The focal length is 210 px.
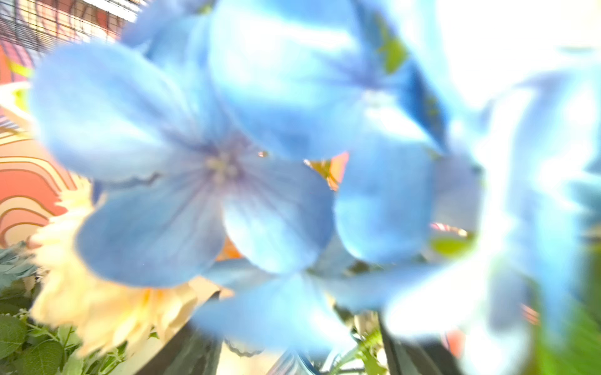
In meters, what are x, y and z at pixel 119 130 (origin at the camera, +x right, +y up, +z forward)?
(-0.051, 0.014, 0.058)

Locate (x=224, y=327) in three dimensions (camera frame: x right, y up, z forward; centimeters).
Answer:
(-2.9, -5.0, 7.9)

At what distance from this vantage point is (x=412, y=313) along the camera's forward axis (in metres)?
0.068

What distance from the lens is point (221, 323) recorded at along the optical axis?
0.259 feet

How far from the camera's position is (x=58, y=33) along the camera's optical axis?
0.337m

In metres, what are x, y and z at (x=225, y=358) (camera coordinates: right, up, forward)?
(-0.136, -0.286, 0.369)

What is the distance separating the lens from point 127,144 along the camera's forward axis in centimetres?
6.0

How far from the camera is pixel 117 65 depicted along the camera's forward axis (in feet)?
0.179

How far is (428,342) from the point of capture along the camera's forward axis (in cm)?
6.4

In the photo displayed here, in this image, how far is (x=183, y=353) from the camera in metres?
0.065

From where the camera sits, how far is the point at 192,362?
0.233 ft

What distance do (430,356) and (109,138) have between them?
0.107m

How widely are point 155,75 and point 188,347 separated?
3.06 inches

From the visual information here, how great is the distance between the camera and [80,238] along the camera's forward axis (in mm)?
65
